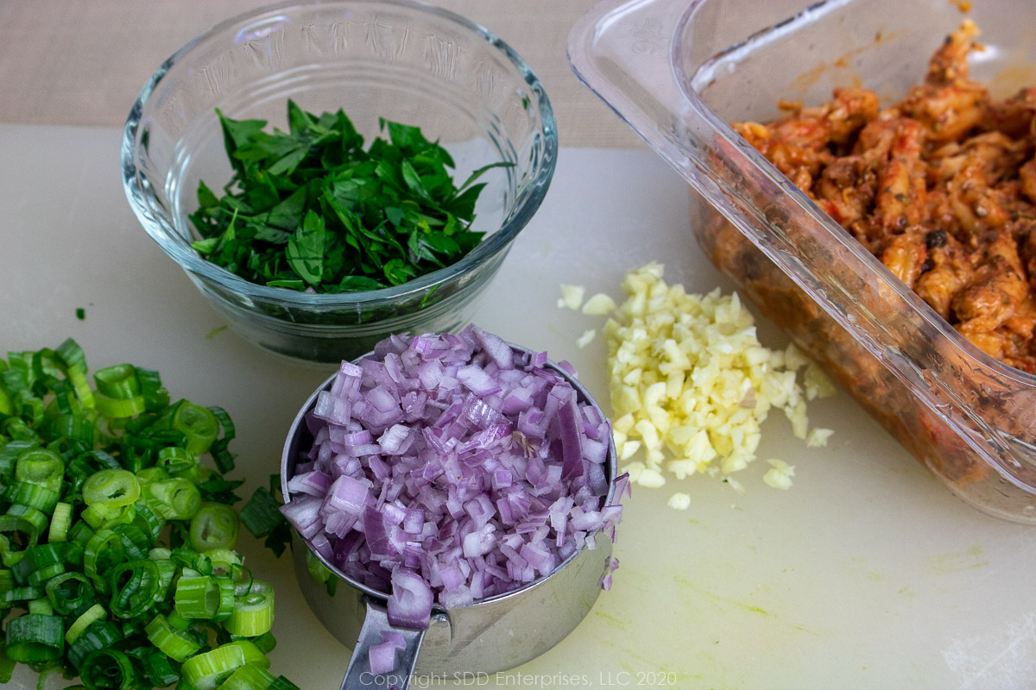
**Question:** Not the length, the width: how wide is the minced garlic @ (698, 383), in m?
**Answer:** 0.053 m.

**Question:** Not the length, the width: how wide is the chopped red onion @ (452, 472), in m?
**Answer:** 0.073 m.

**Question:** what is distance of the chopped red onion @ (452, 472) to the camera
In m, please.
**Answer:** 0.302 m.

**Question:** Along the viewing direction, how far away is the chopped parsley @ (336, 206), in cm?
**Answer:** 35.0 cm.

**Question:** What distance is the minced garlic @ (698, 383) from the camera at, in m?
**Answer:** 0.355 m.

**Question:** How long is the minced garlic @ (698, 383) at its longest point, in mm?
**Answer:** 76 mm.

